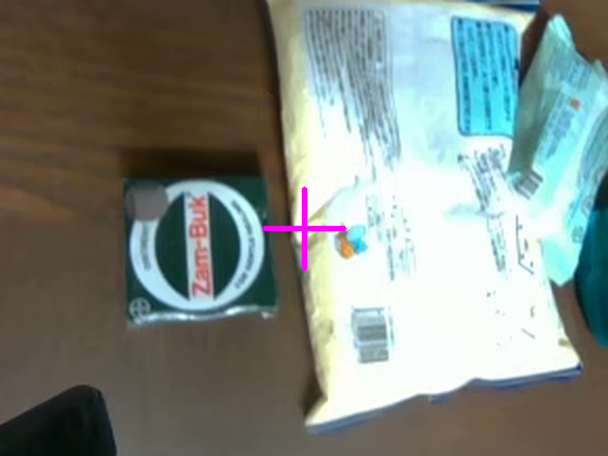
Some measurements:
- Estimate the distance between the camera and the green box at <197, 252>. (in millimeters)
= 305
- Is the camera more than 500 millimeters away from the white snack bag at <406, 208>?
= No.
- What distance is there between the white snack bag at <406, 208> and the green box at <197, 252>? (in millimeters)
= 92
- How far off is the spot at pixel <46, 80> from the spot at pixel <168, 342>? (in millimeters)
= 130
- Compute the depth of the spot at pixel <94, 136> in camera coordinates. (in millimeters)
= 328
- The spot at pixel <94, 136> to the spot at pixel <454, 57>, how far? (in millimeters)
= 167
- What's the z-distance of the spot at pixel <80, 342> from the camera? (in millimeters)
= 318
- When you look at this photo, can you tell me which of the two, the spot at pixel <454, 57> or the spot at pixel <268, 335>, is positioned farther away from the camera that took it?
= spot at pixel <268, 335>
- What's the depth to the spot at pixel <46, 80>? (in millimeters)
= 327
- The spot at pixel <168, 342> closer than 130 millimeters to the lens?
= No.
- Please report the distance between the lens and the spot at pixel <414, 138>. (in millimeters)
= 290
